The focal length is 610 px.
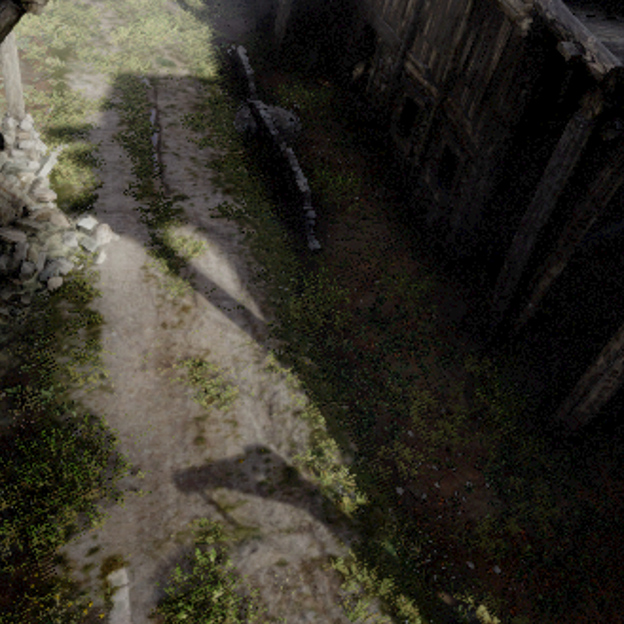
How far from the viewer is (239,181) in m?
14.3

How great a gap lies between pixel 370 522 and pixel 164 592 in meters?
3.11

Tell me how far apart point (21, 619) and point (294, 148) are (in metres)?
12.5

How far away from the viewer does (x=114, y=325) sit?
10.9 m

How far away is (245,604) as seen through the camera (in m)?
8.14

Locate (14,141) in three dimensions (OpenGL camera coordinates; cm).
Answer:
(-645, 371, -1306)

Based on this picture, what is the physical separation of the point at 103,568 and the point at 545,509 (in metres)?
6.84

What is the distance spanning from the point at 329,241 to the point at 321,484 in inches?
245

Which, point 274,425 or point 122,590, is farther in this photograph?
point 274,425

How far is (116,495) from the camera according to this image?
8.83 meters

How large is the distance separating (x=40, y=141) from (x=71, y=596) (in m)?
10.4

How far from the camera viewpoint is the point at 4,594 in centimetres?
783

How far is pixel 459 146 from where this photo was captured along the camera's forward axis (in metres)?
13.2

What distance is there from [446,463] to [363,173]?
864 cm

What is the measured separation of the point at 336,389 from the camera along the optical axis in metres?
11.0

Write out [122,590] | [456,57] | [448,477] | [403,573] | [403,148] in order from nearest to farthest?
[122,590] < [403,573] < [448,477] < [456,57] < [403,148]

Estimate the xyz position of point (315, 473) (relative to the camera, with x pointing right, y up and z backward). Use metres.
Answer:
(0.06, -2.52, -9.63)

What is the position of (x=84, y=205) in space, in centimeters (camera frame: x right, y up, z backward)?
(-490, 230, -1304)

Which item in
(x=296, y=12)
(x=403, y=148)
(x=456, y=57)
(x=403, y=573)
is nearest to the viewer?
(x=403, y=573)

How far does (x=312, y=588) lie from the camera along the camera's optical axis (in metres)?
8.40

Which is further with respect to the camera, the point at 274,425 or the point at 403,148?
the point at 403,148

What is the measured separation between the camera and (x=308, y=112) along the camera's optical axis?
17994 millimetres

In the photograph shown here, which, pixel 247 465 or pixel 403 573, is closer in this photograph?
pixel 403 573
